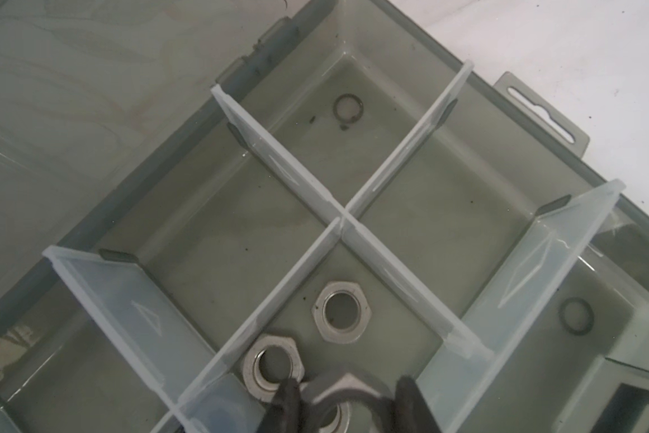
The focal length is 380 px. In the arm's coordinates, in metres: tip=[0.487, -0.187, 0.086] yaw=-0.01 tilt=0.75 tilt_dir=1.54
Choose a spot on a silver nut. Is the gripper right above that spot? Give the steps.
Silver nut: pixel (334, 334)
Spot straight below the gripper: (346, 403)
Error right in the image: about -0.004 m
Error up in the image: about 0.011 m
Image right, in the arm's axes = (cos(yaw), sin(yaw)) = (cos(-0.01), sin(-0.01)) = (1.000, -0.010)
Image up, in the arm's axes = (-sin(yaw), cos(yaw)) = (0.010, 1.000)
Move = error right * image right + error up * image up = -0.004 * (1.000, -0.010) + 0.011 * (0.010, 1.000) = (-0.004, 0.011) m
Goal = tip + move = (0.487, -0.187) + (-0.004, 0.011) = (0.483, -0.176) m
Distance to move = sqrt((-0.004)^2 + 0.011^2) = 0.012 m
Lined up (within 0.02 m)? 0.012 < 0.02, so yes
